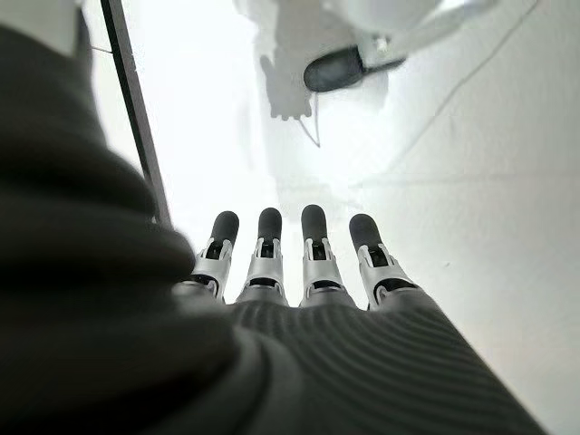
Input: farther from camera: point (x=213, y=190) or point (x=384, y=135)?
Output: point (x=213, y=190)
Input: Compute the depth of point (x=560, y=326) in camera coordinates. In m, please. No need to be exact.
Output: 0.52
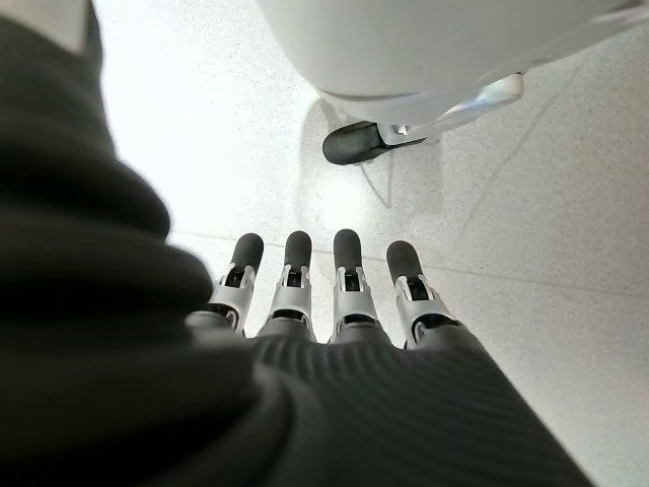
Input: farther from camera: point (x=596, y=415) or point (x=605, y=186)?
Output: point (x=596, y=415)
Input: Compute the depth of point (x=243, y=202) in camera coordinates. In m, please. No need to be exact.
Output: 0.55
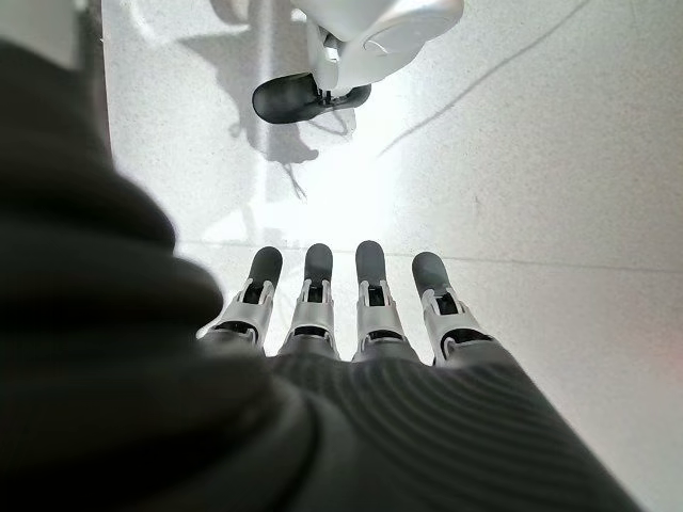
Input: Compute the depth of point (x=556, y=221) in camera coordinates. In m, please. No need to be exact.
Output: 0.50
